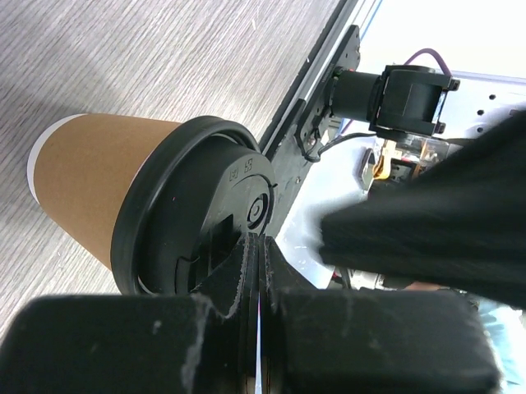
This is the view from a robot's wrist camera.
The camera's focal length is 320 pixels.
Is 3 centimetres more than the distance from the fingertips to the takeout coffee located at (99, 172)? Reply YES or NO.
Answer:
NO
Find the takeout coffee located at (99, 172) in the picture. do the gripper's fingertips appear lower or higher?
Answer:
lower
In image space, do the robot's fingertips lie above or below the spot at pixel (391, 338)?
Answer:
above
